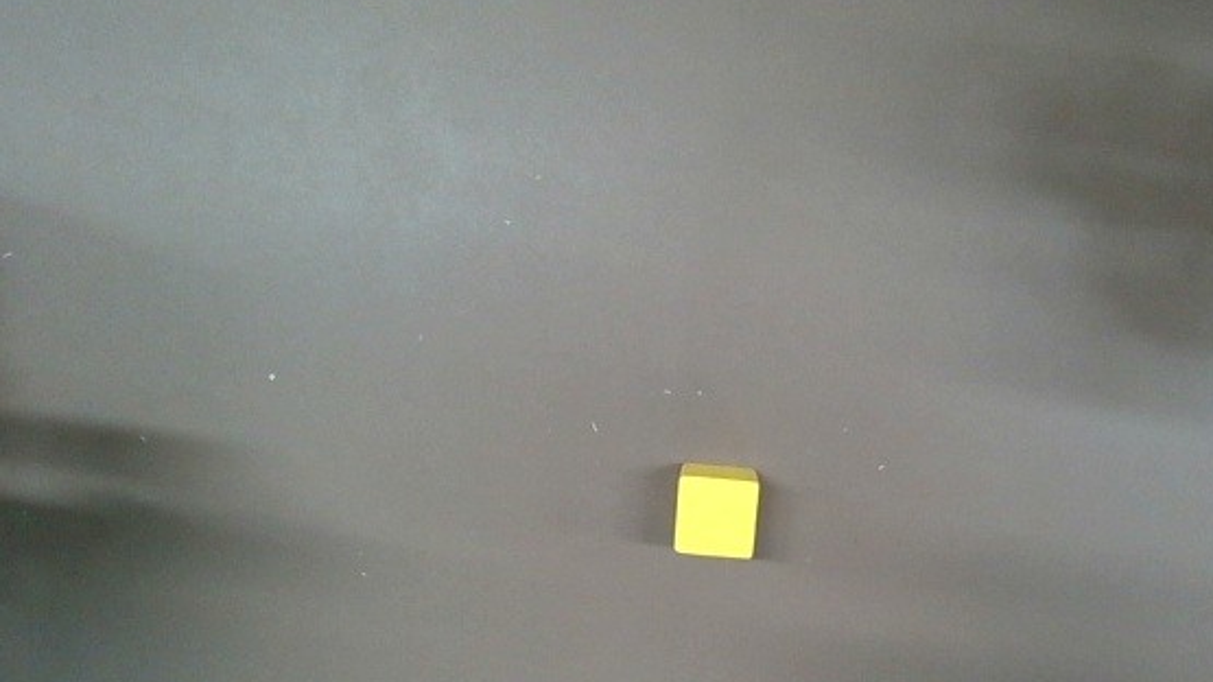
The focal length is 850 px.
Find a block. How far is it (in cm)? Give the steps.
Location: (720, 512)
Endpoints: (713, 555), (720, 466)
Apparent size = sqrt((720 - 713)**2 + (555 - 466)**2) = 89 px
Real size ~ 5.7 cm
Distance = focal length * real size / apparent size = 850 * 5.7 / 89 = 54.4 cm
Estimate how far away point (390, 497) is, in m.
0.579
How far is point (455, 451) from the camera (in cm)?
57.3
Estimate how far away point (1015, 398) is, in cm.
55.8
